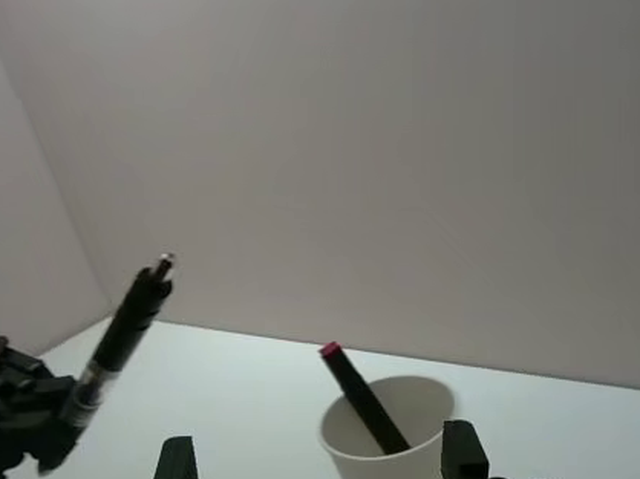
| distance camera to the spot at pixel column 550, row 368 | 53.1 centimeters. |
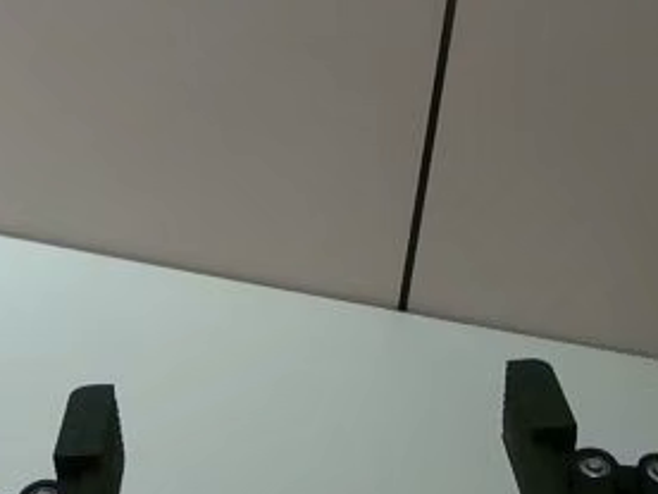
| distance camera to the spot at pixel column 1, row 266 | 48.6 centimeters. |
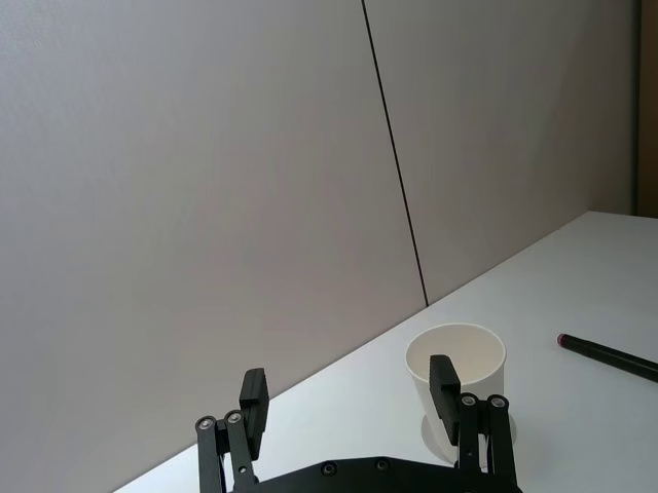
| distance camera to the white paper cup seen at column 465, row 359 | 37.1 centimeters. |
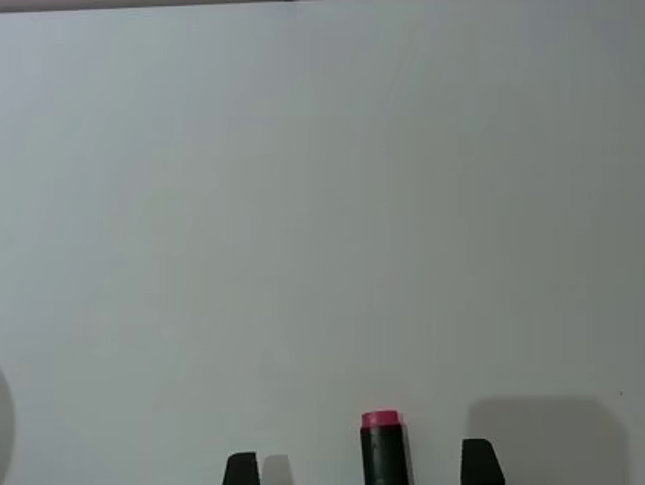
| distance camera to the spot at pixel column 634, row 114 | 27.7 centimeters. |
